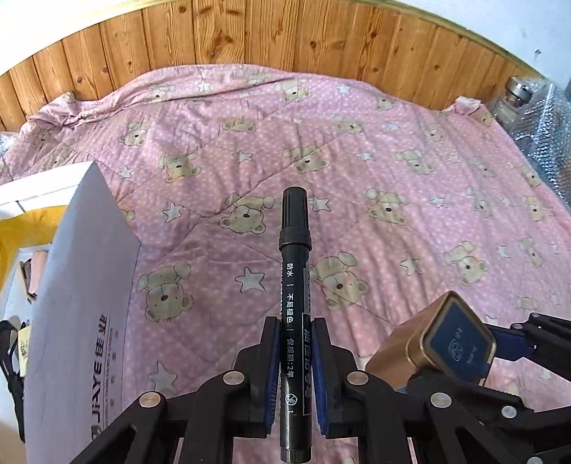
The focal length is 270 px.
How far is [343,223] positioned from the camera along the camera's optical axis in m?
0.304

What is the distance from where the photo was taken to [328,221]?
0.305 meters

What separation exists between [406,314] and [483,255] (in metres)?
0.157

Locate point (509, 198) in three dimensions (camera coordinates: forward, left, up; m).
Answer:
(0.367, -0.398, 0.070)

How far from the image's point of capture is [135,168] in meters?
0.347

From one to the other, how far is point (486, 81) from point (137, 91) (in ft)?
2.529

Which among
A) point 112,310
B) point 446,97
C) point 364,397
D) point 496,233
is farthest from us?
point 446,97

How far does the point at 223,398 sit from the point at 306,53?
0.539 metres

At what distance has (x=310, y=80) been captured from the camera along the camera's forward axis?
1.453 feet

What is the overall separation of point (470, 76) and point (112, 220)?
2.390ft

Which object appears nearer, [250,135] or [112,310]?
[112,310]

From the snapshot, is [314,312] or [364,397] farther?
[314,312]

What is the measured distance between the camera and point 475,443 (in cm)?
4.1

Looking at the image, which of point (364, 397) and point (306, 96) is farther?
point (306, 96)

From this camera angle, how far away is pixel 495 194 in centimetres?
36.9

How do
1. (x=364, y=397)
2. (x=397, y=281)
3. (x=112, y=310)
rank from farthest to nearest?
1. (x=397, y=281)
2. (x=112, y=310)
3. (x=364, y=397)

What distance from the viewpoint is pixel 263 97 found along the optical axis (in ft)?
1.431

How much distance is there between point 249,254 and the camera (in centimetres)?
27.4

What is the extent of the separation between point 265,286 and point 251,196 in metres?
0.116

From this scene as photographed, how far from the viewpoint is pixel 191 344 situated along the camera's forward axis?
0.705 feet

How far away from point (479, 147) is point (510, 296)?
34.2 cm

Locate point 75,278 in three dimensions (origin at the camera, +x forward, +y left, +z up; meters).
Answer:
(0.147, 0.147, -0.028)

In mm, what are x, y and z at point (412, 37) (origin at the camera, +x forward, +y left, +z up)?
(398, -244, 396)
